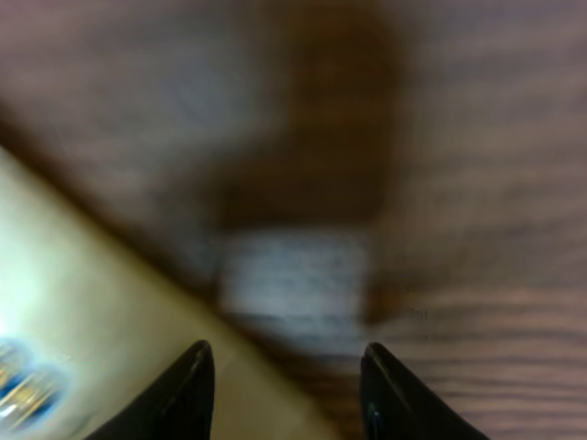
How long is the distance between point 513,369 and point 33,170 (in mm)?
137

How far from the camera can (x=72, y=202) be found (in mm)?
94

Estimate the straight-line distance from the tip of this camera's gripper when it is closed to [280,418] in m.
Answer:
0.04

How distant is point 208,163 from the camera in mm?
90

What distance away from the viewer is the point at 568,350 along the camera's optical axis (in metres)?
0.11

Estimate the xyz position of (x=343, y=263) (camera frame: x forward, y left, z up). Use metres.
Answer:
(0.100, -0.012, -0.011)

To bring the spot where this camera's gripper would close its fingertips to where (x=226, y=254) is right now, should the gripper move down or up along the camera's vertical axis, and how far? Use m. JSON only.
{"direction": "up", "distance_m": 0.026}

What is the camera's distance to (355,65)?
8.2cm

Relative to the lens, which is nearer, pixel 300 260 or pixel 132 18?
pixel 132 18

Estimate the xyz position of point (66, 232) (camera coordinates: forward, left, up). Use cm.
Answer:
(9.5, 5.6, -0.3)

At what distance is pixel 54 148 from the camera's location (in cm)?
8.9

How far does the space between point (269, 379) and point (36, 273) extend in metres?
0.07

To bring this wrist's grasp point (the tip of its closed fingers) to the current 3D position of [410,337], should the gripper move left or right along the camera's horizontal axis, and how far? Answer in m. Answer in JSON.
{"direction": "right", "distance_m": 0.034}

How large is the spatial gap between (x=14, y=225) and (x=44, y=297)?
0.02 metres

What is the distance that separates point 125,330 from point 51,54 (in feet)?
0.23

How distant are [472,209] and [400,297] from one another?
0.03m

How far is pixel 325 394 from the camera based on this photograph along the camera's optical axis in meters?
0.12

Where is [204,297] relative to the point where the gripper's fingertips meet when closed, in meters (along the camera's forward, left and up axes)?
(0.010, 0.021, 0.014)

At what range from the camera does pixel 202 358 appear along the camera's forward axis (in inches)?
3.33

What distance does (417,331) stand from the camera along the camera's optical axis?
0.11 m

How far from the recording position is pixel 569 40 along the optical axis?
7.9cm

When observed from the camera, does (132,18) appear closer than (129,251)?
Yes

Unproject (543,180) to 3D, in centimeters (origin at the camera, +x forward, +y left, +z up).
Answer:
(9.1, -5.7, 0.9)
